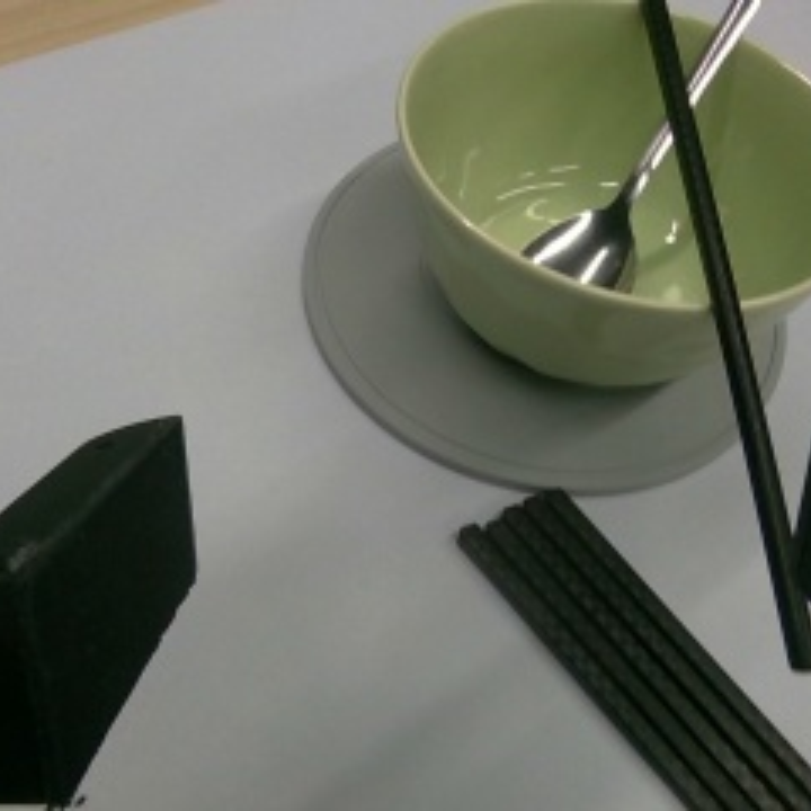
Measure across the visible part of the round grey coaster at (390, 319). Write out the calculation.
True span ≈ 14.1 cm
Edges: (308, 230), (674, 480)
Span in the image = √((674 − 308)² + (480 − 230)²) = 443 px
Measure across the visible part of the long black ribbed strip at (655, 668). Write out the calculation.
True span ≈ 2.9 cm
Edges: (605, 713), (691, 636)
Span in the image = √((691 − 605)² + (713 − 636)²) = 115 px
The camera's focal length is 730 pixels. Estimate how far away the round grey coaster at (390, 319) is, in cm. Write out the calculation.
Depth = focal length × true span ÷ span in the image = 730 × 14.1 ÷ 443 = 23.2 cm
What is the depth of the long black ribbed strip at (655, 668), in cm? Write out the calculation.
Depth = focal length × true span ÷ span in the image = 730 × 2.9 ÷ 115 = 18.4 cm
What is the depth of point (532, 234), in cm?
24.2
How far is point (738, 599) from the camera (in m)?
0.193
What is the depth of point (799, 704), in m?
0.179
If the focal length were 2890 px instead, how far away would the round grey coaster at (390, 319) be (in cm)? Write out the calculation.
Depth = focal length × true span ÷ span in the image = 2890 × 14.1 ÷ 443 = 92.0 cm
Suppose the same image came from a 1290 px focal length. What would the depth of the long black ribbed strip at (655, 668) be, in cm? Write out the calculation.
Depth = focal length × true span ÷ span in the image = 1290 × 2.9 ÷ 115 = 32.5 cm
